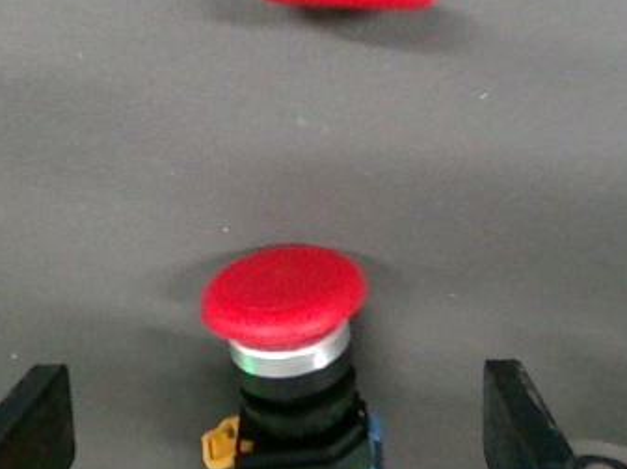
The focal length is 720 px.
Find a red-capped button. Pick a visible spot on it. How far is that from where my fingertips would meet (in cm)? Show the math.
Where the fingertips would meet: at (280, 411), depth: about 16.4 cm
Red-capped button: at (289, 296), depth: about 16.6 cm
Forward = object depth - fingertip depth = 16.6 - 16.4 = 0.2 cm
Right of the fingertips: about 0.2 cm
Down from the fingertips: about -2.6 cm
Total distance = sqrt(forward^2 + right^2 + down^2) = sqrt(0.2^2 + 0.2^2 + (-2.6)^2) = 2.6 cm
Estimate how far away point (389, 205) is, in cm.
18.5
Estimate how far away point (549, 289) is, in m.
0.190
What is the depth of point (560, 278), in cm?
18.9
